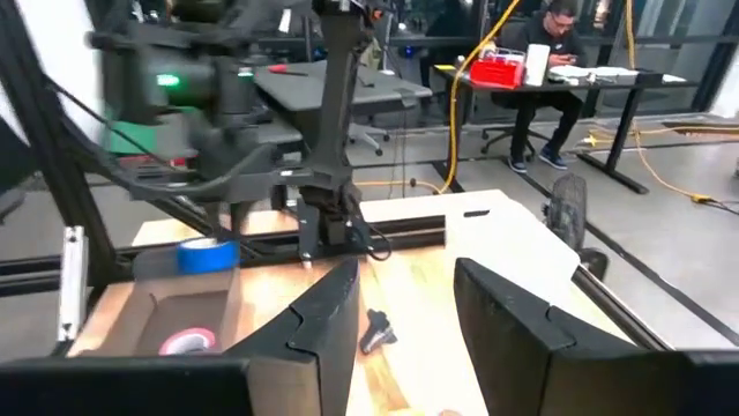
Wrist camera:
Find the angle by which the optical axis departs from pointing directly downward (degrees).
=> 58
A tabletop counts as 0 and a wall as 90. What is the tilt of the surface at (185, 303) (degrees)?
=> 3
